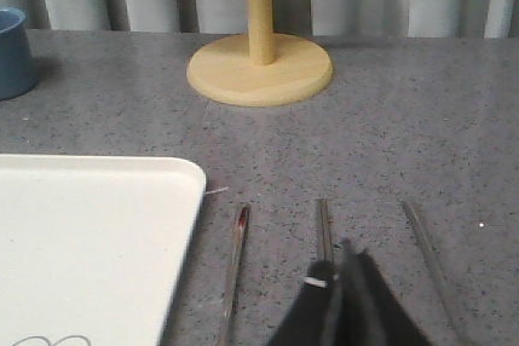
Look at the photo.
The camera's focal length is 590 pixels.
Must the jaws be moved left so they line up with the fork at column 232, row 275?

Yes

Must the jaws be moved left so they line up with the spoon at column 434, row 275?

No

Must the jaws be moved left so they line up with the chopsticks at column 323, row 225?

Yes

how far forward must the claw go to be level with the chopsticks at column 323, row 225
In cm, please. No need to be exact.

Approx. 28 cm

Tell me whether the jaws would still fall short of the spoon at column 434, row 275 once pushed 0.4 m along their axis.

No

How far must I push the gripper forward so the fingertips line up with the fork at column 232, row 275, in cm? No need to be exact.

Approx. 23 cm

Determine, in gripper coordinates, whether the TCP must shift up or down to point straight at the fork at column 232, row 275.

Down

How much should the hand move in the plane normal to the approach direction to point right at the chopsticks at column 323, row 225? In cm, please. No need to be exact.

Left by 1 cm; down by 13 cm

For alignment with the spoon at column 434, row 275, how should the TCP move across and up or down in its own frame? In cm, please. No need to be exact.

Right by 6 cm; down by 14 cm

